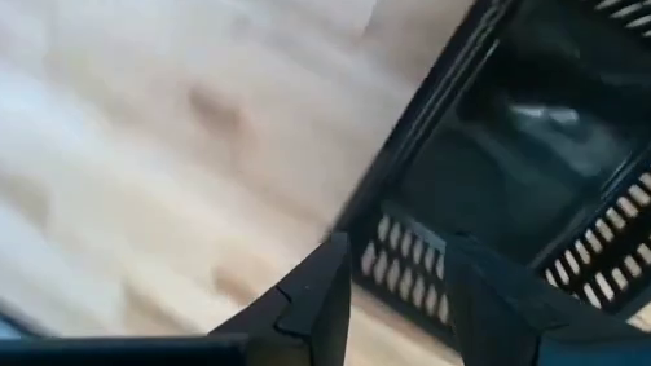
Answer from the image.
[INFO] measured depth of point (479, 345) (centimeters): 8.0
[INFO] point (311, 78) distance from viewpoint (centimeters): 21.4
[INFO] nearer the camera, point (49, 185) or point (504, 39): point (504, 39)
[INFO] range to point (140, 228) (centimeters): 28.8
